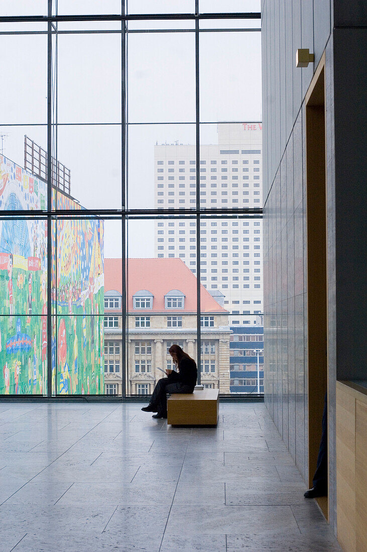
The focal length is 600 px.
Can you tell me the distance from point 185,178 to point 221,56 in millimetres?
2366

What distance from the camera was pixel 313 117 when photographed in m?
5.14

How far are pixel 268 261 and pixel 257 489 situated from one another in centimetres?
459

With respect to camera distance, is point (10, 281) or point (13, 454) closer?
point (13, 454)

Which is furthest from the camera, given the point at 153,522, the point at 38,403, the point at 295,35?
the point at 38,403

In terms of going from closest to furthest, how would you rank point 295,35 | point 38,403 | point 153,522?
point 153,522 → point 295,35 → point 38,403

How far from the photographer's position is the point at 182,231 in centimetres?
1098

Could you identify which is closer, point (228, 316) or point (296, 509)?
point (296, 509)

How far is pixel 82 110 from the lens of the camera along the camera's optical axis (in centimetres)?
1121

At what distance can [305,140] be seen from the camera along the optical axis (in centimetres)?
519

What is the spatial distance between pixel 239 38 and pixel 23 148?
446cm

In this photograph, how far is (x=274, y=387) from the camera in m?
8.23

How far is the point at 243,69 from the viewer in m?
11.1

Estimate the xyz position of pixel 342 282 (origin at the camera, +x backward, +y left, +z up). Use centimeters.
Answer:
(-384, -101, -4)

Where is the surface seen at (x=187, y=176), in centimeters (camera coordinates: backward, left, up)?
(-1106, -6, 183)

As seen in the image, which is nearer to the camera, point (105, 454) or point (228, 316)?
point (105, 454)

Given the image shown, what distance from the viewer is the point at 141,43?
11.3 meters

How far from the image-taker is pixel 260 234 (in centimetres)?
1085

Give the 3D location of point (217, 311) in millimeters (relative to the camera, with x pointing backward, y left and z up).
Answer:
(-10844, -613, -636)

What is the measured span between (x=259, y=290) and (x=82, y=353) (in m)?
3.42

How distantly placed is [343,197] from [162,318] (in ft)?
23.8

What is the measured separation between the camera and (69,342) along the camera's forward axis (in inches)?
434

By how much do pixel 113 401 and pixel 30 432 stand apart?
3.07 metres
